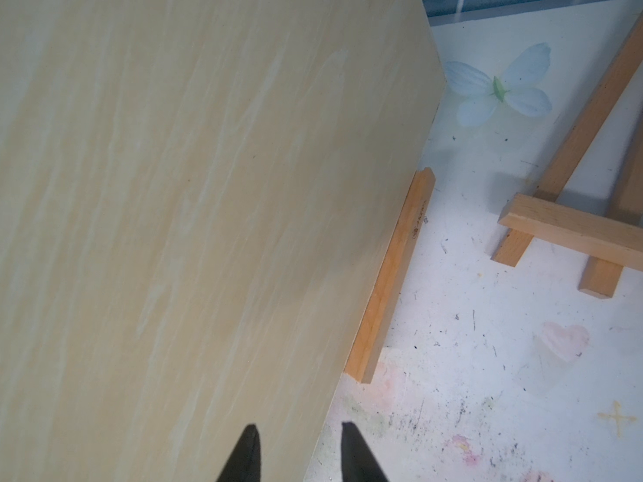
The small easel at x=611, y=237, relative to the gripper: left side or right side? right
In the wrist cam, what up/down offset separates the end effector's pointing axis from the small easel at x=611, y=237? 0.5 cm up
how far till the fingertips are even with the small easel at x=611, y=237 16.2 cm
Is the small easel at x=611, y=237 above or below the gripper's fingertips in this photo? above
